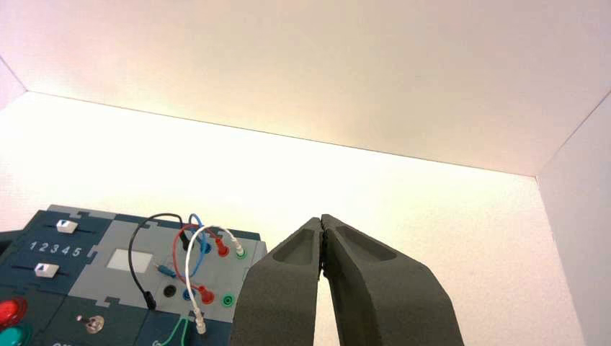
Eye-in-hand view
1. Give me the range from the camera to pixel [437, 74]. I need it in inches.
17.3 inches, roughly.
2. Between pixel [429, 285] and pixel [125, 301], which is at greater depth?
The farther one is pixel [125, 301].
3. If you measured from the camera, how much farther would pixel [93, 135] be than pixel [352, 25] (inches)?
That's about 6.9 inches.
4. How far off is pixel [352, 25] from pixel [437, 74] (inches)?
About 5.6 inches, straight-line.
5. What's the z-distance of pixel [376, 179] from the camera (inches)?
About 20.6 inches from the camera.
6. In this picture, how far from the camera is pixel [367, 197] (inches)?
Depth: 19.7 inches.
